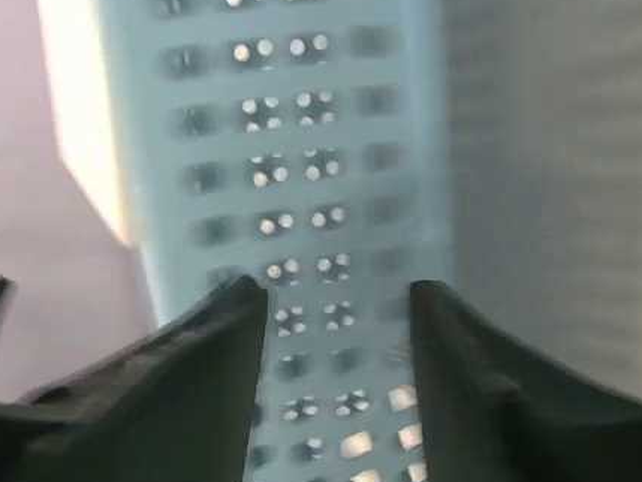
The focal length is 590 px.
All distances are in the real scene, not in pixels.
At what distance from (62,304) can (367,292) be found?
75.3 cm

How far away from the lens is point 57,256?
2.608ft

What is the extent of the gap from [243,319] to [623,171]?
0.173m

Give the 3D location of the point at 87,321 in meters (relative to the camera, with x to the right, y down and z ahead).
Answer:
(-0.320, 0.110, 0.826)

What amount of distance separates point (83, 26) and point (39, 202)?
37.9cm

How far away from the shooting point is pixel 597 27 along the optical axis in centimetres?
20.9

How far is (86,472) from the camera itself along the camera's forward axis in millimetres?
55

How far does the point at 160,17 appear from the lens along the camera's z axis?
11.6cm

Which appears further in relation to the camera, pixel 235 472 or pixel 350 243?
pixel 350 243

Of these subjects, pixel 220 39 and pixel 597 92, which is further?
pixel 597 92

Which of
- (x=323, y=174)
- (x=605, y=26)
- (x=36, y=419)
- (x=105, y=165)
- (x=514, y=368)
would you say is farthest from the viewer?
(x=105, y=165)

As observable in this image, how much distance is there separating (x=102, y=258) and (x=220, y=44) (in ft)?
2.506

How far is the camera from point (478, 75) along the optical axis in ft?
0.850

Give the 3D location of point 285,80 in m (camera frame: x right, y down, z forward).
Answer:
(-0.008, -0.035, 0.127)

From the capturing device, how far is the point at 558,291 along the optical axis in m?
0.260

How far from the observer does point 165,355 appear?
0.296ft

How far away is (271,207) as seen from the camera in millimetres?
134
